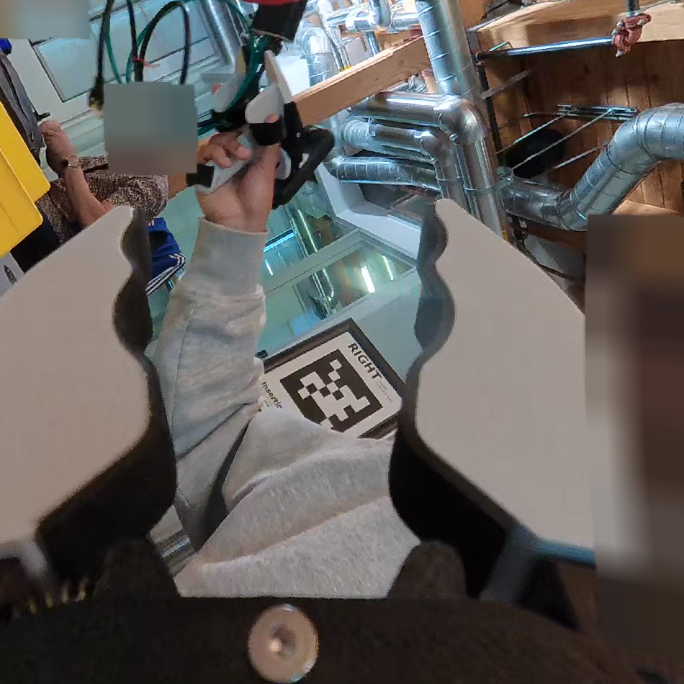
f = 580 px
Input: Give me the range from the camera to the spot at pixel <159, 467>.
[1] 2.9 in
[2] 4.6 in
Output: 1
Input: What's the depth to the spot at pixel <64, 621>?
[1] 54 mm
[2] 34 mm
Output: 1
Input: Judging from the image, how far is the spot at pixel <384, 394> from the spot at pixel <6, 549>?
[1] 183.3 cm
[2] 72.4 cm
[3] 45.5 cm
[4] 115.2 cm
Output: 4
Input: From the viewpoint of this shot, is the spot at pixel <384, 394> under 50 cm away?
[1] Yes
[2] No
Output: 2
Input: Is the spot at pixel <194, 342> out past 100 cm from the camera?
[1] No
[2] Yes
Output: 1
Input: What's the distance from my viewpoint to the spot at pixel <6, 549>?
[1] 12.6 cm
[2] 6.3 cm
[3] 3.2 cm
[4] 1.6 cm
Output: 2
